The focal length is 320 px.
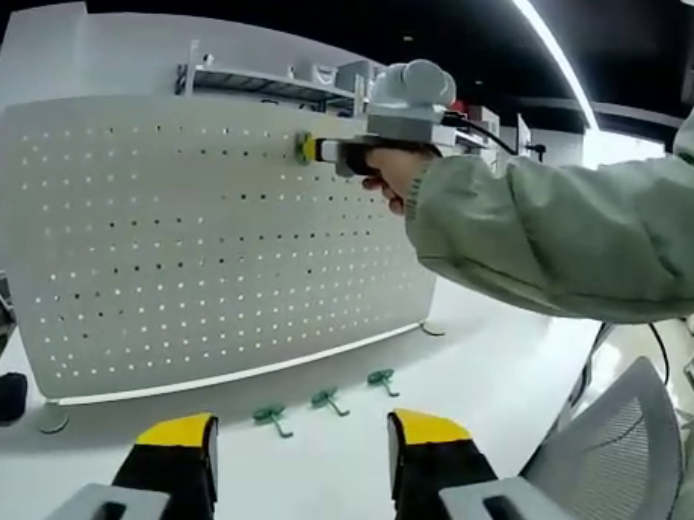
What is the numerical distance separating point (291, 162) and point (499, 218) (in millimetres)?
266

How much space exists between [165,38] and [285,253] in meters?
2.861

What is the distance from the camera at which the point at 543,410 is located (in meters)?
0.394

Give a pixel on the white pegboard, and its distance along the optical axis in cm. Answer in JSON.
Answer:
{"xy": [203, 244], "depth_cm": 33.9}

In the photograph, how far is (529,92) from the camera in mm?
4009

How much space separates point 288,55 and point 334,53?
624mm

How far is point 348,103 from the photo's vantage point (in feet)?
9.663

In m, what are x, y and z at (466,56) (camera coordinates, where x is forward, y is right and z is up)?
(3.280, 1.620, 2.550)

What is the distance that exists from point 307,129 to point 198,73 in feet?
6.998

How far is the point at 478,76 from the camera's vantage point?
3785 millimetres

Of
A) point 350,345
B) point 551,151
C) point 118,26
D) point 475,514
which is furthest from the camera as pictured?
point 551,151

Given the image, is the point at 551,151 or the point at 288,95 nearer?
the point at 288,95

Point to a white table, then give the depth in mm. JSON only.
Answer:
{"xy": [309, 504], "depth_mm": 238}

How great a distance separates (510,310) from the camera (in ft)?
2.634

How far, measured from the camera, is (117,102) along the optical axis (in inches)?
9.25

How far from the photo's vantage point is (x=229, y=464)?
0.873 ft

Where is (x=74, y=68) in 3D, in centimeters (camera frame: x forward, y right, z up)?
(150.2, -208.5, 159.1)

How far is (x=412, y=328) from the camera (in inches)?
25.42

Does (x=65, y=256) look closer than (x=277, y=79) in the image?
Yes
